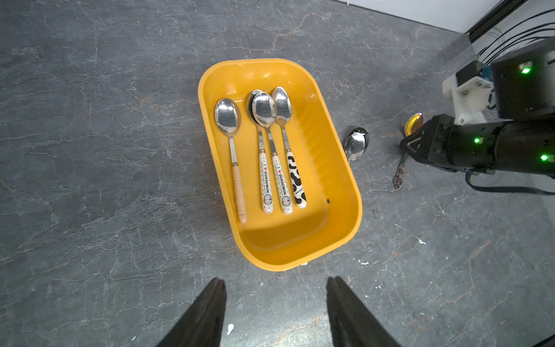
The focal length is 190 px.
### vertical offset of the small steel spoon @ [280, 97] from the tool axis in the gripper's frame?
up by 5.3 centimeters

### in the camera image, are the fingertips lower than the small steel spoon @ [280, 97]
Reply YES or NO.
YES

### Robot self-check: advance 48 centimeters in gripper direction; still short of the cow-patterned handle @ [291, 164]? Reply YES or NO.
NO

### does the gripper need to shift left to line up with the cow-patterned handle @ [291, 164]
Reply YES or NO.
NO

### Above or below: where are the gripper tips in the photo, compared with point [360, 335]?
above

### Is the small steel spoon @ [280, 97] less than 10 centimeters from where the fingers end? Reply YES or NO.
NO

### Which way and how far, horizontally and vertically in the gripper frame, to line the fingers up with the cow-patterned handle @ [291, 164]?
right by 2.4 centimeters, down by 3.1 centimeters

